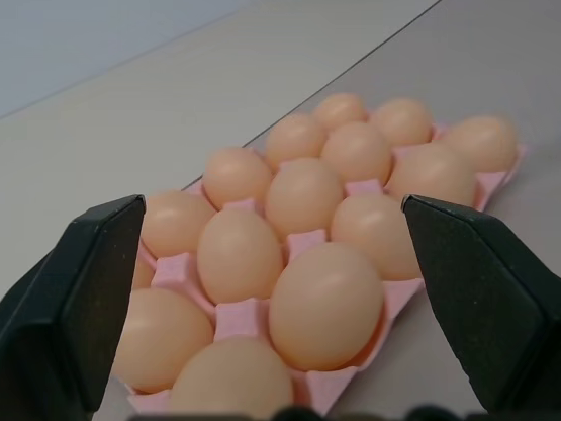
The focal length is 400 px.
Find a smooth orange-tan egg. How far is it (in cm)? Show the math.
Location: (167, 330)
Endpoints: (152, 391), (177, 294)
Apparent span = sqrt((177 - 152)**2 + (391 - 294)**2) = 100 px
Physical span ~ 3.5 cm
Depth = focal length * physical span / apparent span = 400 * 3.5 / 100 = 14.0 cm
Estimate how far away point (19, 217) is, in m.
0.302
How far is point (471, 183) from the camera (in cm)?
18.7
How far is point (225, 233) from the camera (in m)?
0.169
